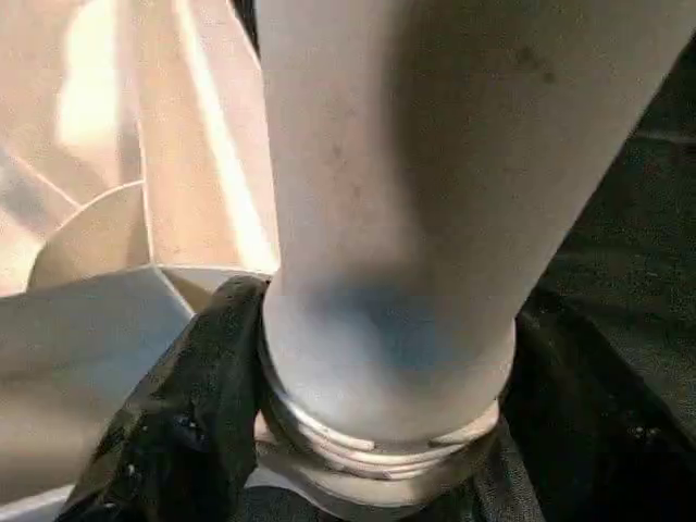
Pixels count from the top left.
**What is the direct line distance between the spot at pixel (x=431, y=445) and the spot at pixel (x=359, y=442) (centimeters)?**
1.4 centimeters.

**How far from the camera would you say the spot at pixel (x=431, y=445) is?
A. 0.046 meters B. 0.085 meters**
B.

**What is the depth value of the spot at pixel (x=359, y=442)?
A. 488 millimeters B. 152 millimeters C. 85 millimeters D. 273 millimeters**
C.

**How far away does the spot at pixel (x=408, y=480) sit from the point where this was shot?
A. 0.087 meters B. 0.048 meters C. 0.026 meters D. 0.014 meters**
A.

